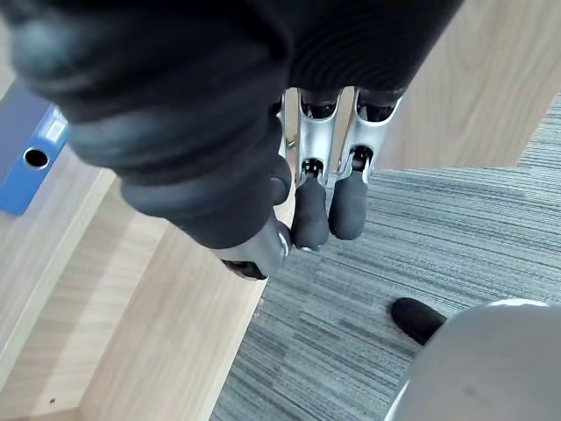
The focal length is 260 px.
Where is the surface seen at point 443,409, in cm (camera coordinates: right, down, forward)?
(10.0, 11.0, 15.1)

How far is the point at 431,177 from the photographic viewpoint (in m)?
0.60

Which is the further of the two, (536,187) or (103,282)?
(103,282)

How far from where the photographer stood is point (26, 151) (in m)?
0.32

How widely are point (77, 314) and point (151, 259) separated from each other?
0.22 metres

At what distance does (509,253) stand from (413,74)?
58.4 centimetres

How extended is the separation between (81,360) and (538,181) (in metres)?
1.11

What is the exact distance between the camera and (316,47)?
6.1 cm

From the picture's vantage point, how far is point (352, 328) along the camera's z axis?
55.8cm

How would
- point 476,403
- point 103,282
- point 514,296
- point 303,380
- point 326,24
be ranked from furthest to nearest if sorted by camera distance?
1. point 103,282
2. point 303,380
3. point 514,296
4. point 476,403
5. point 326,24

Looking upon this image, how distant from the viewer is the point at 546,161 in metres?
0.51

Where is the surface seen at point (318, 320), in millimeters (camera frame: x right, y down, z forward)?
(103, 224, 593)

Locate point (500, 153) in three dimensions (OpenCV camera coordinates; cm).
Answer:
(41.4, -12.5, 47.3)

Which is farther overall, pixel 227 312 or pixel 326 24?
pixel 227 312

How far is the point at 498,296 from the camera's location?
47.3 centimetres

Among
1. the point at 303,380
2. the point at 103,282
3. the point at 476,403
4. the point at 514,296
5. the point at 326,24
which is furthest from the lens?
the point at 103,282

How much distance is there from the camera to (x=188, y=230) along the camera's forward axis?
0.256 feet

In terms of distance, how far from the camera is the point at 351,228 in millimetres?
116

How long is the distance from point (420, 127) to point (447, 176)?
0.19 meters

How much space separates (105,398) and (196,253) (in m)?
0.43

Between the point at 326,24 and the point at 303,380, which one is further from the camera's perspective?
the point at 303,380

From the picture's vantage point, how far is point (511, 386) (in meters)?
0.14

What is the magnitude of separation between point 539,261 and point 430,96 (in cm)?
36.4
